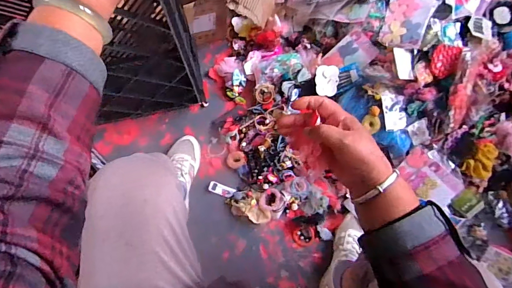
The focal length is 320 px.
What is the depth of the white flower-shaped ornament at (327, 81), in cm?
90.0
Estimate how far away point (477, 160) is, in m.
0.757
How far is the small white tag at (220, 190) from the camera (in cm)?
86.5
